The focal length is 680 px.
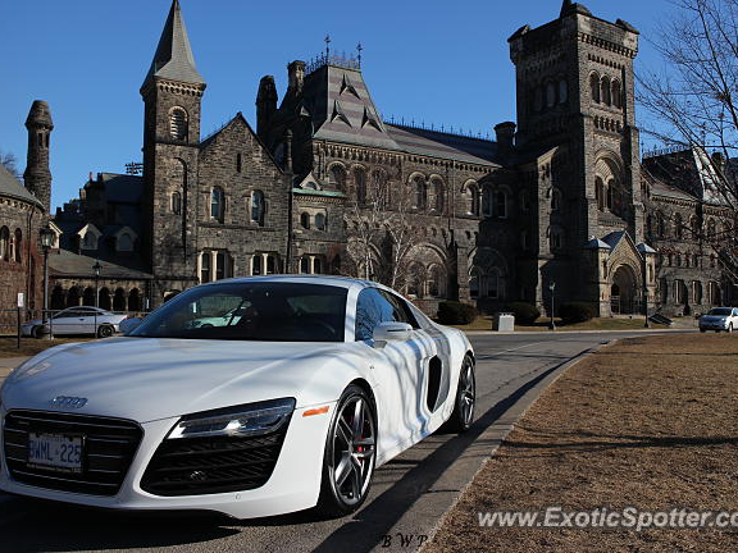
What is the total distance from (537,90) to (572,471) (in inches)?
2327

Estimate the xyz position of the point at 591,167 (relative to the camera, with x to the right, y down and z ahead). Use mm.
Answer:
(18044, -8891, 55270)

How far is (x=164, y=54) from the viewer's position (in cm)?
3980

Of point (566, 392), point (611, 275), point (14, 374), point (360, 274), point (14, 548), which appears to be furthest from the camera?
point (611, 275)

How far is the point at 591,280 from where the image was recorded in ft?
175

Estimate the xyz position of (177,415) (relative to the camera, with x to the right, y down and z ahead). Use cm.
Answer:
(-93, 68, 334)

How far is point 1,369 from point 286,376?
1157 cm

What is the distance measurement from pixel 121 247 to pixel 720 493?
1558 inches

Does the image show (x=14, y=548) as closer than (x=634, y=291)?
Yes

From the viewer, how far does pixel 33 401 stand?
11.7 feet

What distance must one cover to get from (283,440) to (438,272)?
4894 cm

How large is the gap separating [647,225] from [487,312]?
1962 cm

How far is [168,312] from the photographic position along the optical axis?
5.18 metres

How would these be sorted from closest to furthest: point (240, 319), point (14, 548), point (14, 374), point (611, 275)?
point (14, 548), point (14, 374), point (240, 319), point (611, 275)

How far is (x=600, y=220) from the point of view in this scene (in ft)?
185

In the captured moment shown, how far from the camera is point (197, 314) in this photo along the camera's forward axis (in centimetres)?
519

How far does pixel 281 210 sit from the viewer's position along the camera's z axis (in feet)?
139

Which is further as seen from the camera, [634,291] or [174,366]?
[634,291]

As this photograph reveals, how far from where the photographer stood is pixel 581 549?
343 cm

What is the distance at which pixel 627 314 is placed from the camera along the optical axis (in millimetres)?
55491

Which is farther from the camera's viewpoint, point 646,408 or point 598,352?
point 598,352

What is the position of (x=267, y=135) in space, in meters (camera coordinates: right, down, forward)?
(-8.11, -11.28, 54.49)

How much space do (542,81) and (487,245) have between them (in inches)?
636
